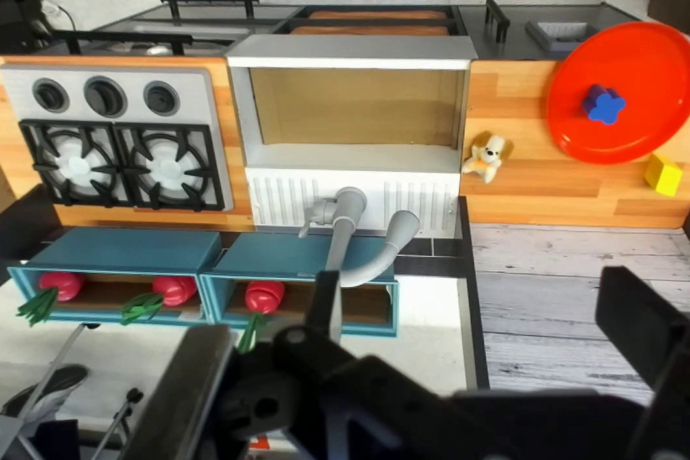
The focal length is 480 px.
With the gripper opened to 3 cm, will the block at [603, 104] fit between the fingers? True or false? False.
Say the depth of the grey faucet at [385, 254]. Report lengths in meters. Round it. 0.62 m.
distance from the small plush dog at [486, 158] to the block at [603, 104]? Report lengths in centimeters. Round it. 16 cm.
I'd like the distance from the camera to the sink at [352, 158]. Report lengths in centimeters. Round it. 75 cm.
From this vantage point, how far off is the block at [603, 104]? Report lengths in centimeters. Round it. 60 cm.
